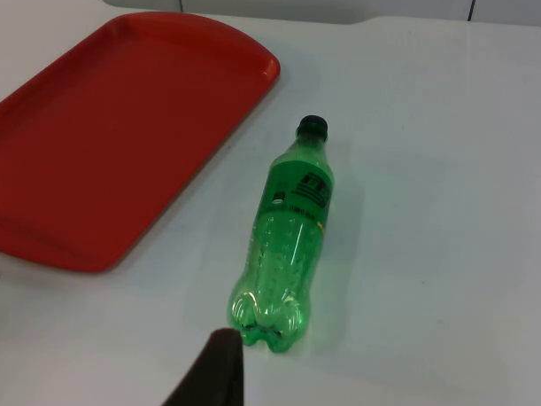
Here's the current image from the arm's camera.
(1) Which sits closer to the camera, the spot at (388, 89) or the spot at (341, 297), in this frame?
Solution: spot at (341, 297)
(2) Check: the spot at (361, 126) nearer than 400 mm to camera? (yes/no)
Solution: no
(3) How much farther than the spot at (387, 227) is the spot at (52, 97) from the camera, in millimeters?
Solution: 142
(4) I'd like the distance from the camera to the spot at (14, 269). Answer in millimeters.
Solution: 482
